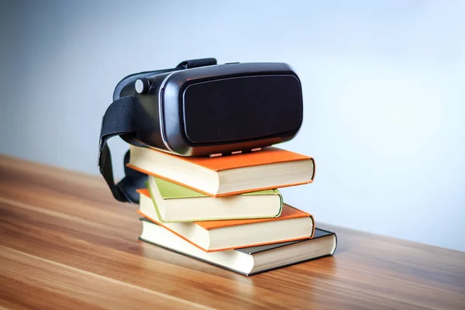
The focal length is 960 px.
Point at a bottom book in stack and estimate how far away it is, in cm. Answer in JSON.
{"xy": [239, 239], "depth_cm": 109.5}
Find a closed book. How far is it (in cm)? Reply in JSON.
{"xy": [246, 254], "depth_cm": 108.6}
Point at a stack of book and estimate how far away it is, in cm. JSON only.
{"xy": [229, 208], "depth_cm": 110.1}
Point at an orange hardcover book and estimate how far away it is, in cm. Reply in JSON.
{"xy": [227, 170], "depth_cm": 107.9}
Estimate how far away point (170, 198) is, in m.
1.091
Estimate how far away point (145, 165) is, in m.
1.191
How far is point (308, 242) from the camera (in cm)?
114.2
